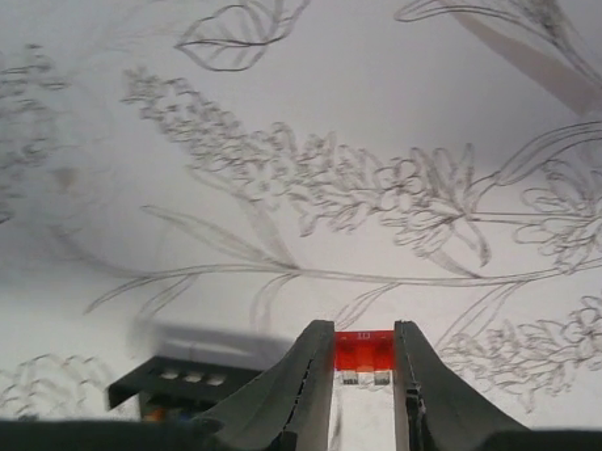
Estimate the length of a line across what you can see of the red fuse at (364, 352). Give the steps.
Real size ≈ 1.3 cm
Opposite edges: (364, 332), (364, 374)
Size in the image = 374 - 332 = 42 px
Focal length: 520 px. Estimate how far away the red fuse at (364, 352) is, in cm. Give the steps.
Depth = focal length × real size / size in the image = 520 × 1.3 / 42 = 16.1 cm
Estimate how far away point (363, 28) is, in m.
0.205
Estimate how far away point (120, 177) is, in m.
0.247
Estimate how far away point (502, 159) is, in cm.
20.6
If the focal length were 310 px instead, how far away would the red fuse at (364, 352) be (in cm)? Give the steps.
Depth = focal length × real size / size in the image = 310 × 1.3 / 42 = 9.6 cm
